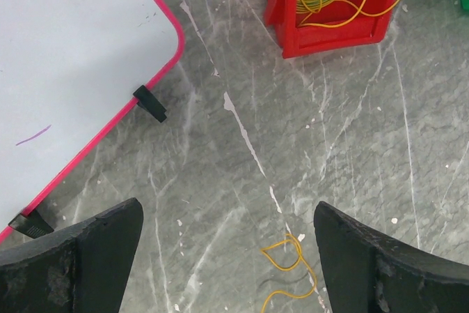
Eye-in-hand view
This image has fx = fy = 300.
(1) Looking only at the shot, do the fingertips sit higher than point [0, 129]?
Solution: no
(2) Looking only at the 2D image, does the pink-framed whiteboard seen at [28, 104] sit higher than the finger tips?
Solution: yes
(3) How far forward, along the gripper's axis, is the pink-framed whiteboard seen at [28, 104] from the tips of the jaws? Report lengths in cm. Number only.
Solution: 10.3
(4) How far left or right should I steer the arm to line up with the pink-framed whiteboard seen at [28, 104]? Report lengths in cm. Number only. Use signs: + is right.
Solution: -16.0
